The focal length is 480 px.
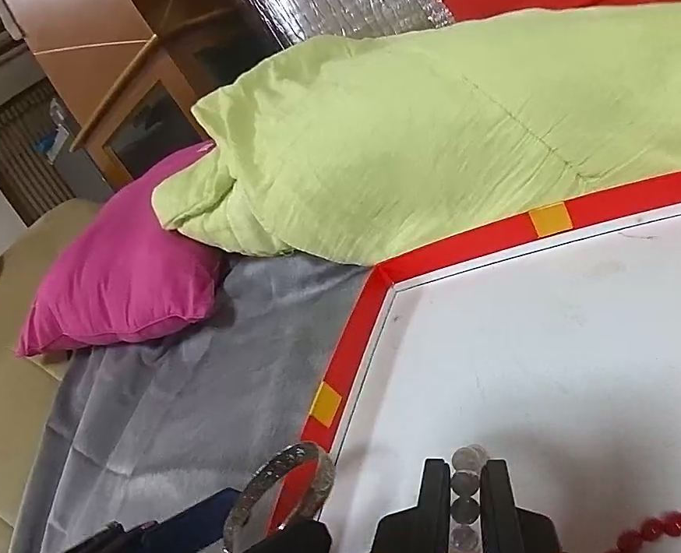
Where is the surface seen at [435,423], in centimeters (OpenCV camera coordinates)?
(5.1, 8.0, 24.8)

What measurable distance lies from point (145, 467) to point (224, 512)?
0.319 metres

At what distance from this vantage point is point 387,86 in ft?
1.223

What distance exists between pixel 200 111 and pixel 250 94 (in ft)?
0.212

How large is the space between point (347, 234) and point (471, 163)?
0.130 m

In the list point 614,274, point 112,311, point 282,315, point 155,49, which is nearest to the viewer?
point 614,274

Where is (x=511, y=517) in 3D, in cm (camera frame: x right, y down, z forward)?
(3.4, 5.0, 8.5)

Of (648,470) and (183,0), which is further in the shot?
(183,0)

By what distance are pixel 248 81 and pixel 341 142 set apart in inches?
8.34

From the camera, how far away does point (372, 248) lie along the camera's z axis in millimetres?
427

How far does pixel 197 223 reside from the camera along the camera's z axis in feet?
1.782

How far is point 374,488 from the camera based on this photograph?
240 mm

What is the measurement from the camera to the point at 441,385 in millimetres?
267

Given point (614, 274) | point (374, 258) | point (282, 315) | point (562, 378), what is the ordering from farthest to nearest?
1. point (282, 315)
2. point (374, 258)
3. point (614, 274)
4. point (562, 378)

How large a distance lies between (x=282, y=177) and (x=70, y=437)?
53.1cm

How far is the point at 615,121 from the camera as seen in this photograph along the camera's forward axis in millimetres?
278

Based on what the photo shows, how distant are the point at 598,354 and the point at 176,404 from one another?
463mm

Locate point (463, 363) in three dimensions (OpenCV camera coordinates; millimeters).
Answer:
(71, 51, 270)

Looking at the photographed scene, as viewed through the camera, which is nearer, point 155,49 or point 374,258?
point 374,258

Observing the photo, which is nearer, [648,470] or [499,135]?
[648,470]

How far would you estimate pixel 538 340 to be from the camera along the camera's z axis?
24.4 centimetres

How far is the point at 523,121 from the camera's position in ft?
1.031

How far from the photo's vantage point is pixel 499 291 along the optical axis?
300 millimetres
